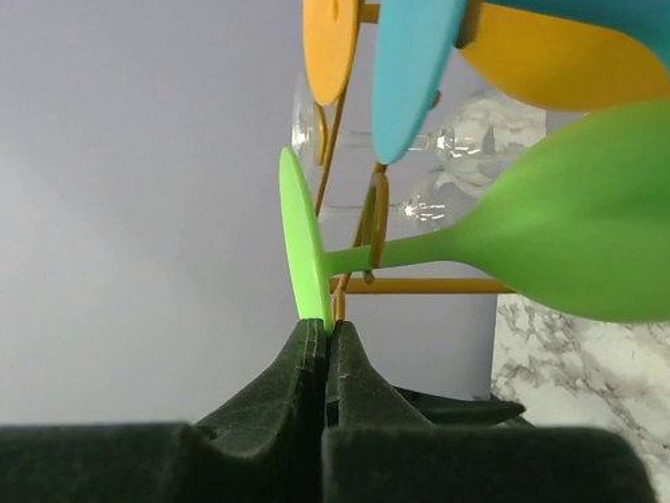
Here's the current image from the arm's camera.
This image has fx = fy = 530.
**Question:** 0.6 m: is the point at (606, 87) farther than that from the camera?
A) No
B) Yes
**Answer:** A)

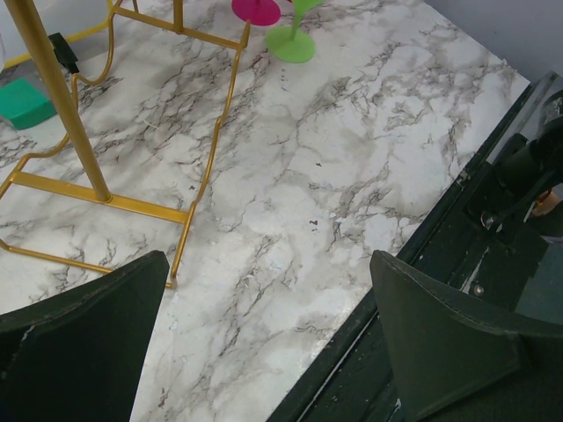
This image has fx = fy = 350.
**Question:** 0.2 m: is the point at (3, 241) farther than that from the camera?
A) No
B) Yes
**Answer:** B)

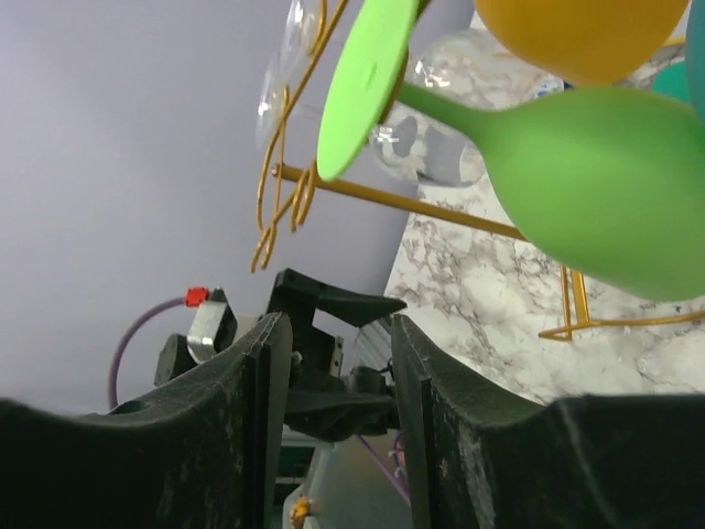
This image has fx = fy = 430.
**Question:** 1.6 m: is the point at (437, 235) farther than that from the camera?
A) No
B) Yes
**Answer:** A)

